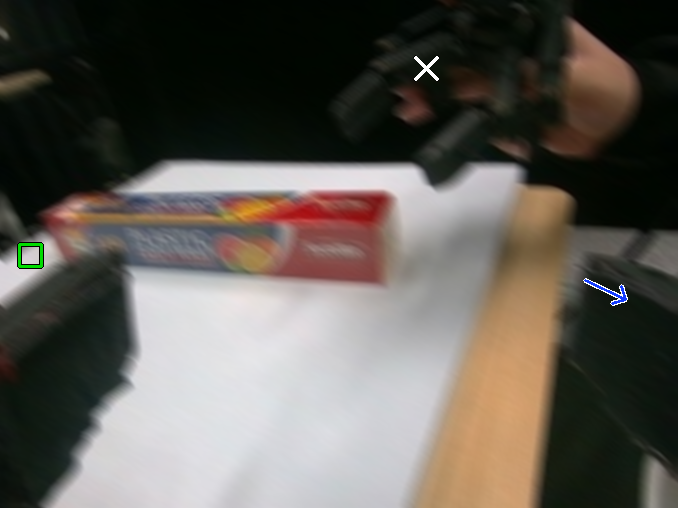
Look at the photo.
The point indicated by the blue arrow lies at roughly 82 millimetres from the camera.
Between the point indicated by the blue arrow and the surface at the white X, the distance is 246 millimetres.
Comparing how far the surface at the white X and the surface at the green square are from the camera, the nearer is the surface at the white X.
